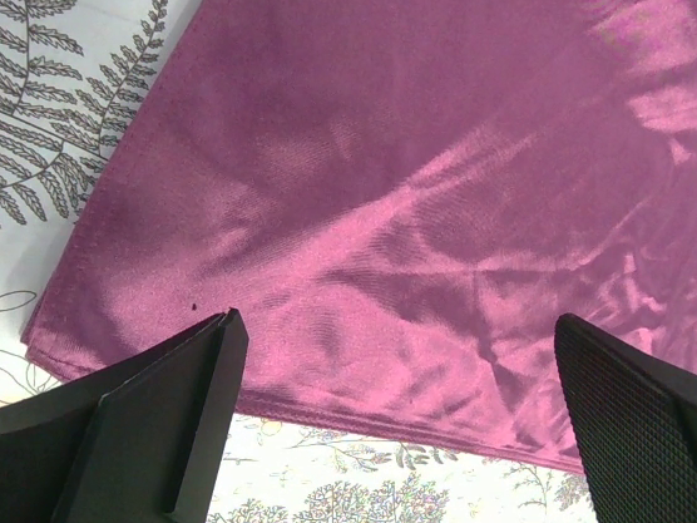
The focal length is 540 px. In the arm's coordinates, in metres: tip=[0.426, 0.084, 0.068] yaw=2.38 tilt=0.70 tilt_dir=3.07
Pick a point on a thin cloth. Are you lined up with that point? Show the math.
Thin cloth: pixel (443, 154)
Spot straight below the gripper: (317, 251)
Offset right in the picture ≈ 0.052 m
Offset up in the picture ≈ 0.027 m
Picture right, in the arm's axes = (cos(yaw), sin(yaw)) = (cos(2.38), sin(2.38)) = (-0.724, 0.690)
Picture up, in the arm's axes = (-sin(yaw), cos(yaw)) = (-0.690, -0.724)
Move = offset right × picture right + offset up × picture up = 0.052 × (-0.724, 0.690) + 0.027 × (-0.690, -0.724) = (-0.056, 0.016) m
Target = tip + move = (0.426, 0.084) + (-0.056, 0.016) = (0.370, 0.100) m
Length of the move = √((-0.056)² + 0.016²) = 0.058 m
Lined up (within 0.02 m)? 0.058 ≥ 0.02, so no
